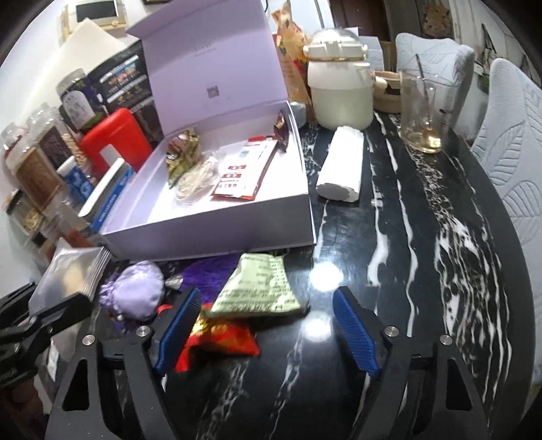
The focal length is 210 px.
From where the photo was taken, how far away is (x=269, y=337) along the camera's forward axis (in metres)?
0.139

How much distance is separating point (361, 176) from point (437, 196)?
0.094m

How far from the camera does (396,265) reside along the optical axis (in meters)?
0.146

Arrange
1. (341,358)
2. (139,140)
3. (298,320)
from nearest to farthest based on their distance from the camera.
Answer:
(341,358) < (298,320) < (139,140)

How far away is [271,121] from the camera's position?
0.965 feet

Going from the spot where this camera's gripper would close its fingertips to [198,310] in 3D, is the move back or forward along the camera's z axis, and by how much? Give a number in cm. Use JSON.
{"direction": "back", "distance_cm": 2.1}

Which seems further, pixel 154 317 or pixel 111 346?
pixel 154 317

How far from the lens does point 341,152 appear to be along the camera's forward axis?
0.714ft

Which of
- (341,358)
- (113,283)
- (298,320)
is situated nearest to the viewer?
(341,358)

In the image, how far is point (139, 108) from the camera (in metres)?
0.281

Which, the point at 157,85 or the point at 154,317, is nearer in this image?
the point at 154,317

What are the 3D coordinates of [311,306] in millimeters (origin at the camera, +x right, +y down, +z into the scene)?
(34, 57, 147)

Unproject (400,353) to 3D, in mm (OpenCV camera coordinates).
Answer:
(49, 45, 56)

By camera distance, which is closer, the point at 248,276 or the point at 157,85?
the point at 248,276

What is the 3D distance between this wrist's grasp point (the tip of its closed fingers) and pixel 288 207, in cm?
5.8

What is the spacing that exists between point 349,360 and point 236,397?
8.5 cm

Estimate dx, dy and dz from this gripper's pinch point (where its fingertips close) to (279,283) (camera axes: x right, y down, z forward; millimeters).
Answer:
(8, 0, 14)

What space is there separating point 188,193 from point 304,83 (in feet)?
0.787

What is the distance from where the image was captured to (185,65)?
242 millimetres

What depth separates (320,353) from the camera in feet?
0.404

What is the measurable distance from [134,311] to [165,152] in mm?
266

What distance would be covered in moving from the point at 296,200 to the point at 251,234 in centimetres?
5.0

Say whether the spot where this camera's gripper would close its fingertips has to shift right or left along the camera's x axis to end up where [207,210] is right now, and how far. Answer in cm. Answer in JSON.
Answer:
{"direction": "left", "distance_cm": 4.5}

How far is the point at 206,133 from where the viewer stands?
1.024 ft

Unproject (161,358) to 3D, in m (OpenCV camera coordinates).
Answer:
(-0.040, 0.048, 0.061)

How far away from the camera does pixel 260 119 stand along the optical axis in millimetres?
294

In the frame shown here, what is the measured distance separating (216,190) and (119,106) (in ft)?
0.902
